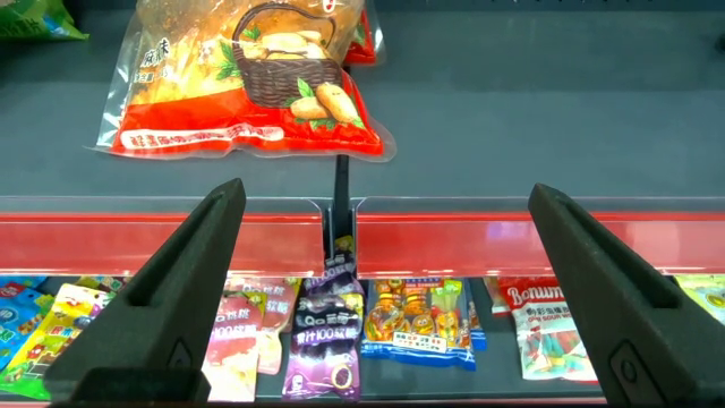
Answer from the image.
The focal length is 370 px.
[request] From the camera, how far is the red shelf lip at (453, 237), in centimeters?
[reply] 21.3 centimeters
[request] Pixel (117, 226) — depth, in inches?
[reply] 8.4 inches
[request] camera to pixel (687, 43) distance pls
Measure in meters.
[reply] 0.357 meters
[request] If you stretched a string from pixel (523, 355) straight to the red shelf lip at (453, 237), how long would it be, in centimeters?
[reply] 42.6 centimeters
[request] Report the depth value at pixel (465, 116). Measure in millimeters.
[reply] 278 millimeters
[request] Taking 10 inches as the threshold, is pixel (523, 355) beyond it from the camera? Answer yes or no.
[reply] yes
